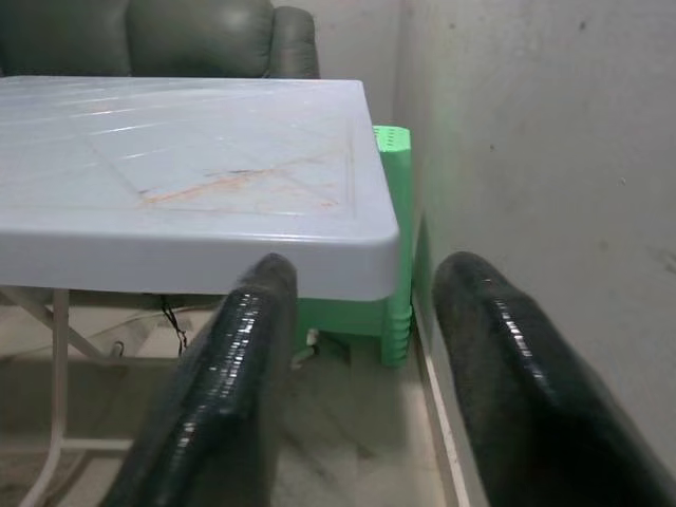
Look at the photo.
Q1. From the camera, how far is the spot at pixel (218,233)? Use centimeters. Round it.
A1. Roughly 25 cm

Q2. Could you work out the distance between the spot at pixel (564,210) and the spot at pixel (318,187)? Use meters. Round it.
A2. Roughly 0.30 m

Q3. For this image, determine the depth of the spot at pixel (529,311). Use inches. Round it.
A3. Roughly 3 in

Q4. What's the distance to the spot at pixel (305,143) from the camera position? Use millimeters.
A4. Roughly 457 mm

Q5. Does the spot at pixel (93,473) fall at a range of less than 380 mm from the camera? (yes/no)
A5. No

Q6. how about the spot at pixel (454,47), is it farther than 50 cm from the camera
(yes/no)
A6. Yes

